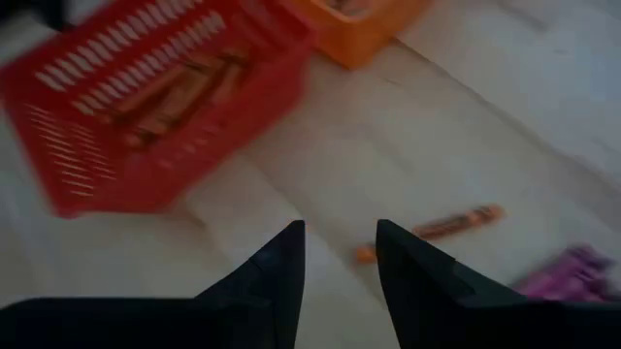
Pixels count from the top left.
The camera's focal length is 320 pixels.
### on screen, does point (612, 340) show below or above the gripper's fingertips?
Below

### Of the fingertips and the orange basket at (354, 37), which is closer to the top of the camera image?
The orange basket at (354, 37)

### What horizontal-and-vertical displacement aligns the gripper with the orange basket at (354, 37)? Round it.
Right by 1 centimetre, up by 7 centimetres

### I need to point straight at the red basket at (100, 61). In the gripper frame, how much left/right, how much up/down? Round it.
Left by 15 centimetres / up by 5 centimetres

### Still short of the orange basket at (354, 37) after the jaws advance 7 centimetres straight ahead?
Yes

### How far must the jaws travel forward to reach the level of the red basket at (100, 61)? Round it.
12 centimetres

